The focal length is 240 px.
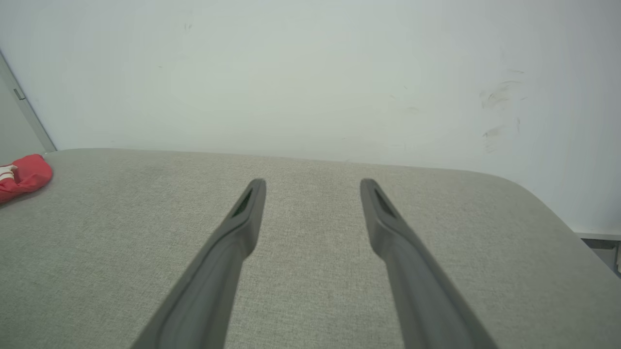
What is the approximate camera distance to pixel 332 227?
11.99 inches

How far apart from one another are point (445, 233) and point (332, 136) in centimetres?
40.2

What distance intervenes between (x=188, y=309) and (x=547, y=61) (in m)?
0.753

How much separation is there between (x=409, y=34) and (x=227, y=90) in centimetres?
45.6

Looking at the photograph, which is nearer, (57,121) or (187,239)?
(187,239)

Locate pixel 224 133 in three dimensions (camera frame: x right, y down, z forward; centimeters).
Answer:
(-24.4, -10.8, 68.3)

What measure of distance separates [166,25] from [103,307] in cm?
61.5

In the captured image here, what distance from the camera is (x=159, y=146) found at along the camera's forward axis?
74.3 cm

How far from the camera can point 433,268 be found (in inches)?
2.51

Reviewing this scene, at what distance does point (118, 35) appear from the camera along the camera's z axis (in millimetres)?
589

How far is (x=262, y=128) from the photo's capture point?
2.167ft

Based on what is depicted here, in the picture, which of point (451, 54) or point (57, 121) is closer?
point (451, 54)

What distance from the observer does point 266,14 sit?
52.4cm

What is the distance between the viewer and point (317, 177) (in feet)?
1.373

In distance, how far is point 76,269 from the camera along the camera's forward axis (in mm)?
252

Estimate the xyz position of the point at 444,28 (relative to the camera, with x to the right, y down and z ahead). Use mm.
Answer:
(290, -303, 491)

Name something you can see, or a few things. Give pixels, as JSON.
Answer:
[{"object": "garment", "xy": [24, 177]}]
